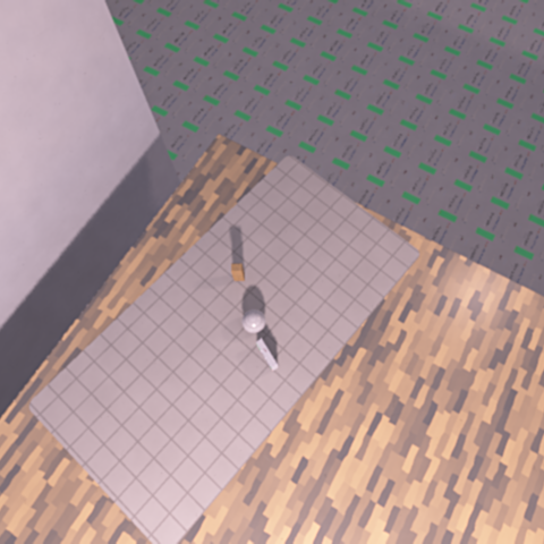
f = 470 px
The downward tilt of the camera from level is 69°.
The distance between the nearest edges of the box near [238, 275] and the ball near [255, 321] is 6.7 centimeters.
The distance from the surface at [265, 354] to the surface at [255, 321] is 6.1 centimeters.
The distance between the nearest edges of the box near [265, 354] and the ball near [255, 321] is 1.7 centimeters.
